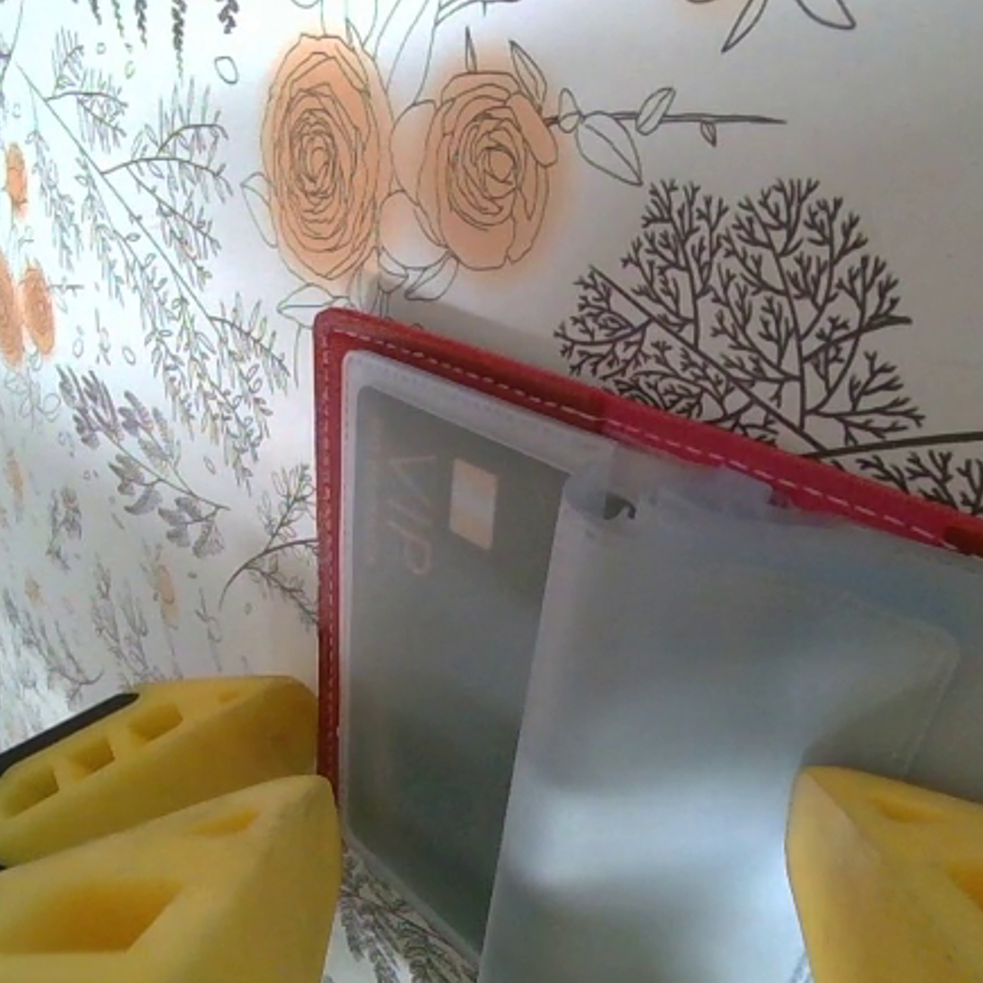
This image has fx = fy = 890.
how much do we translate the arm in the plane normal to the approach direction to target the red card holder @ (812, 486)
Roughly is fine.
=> 3 centimetres to the right; 3 centimetres up
